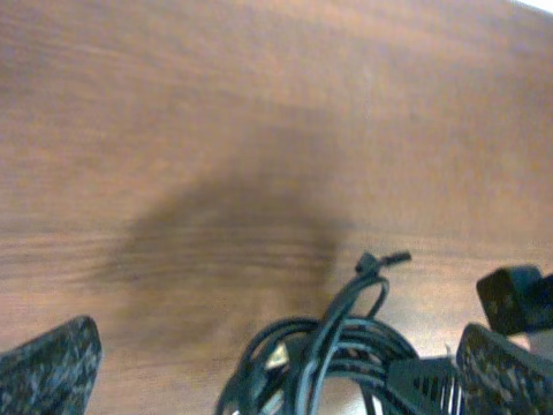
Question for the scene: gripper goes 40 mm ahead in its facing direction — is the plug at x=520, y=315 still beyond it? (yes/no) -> yes
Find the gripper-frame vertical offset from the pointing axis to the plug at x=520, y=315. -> down by 82 mm
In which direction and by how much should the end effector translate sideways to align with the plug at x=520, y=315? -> right by 140 mm
